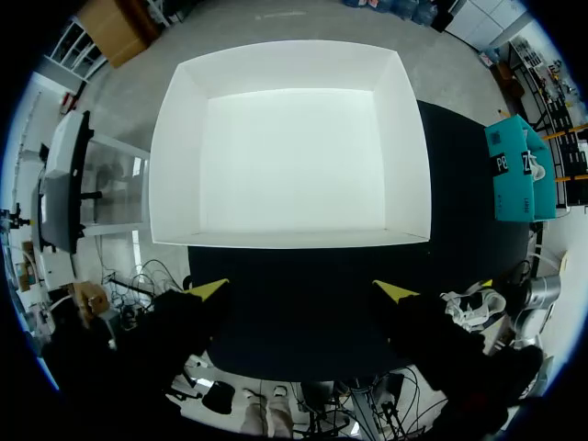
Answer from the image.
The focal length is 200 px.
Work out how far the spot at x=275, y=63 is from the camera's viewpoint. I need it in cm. 27.1 cm from the camera.
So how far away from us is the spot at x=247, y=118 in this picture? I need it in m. About 0.345 m from the camera.
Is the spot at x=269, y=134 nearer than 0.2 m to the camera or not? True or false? false
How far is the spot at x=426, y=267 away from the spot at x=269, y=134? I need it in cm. It comes to 43.4 cm.
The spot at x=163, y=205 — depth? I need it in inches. Roughly 9.4 in from the viewpoint.
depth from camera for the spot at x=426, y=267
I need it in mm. Estimated at 351 mm.
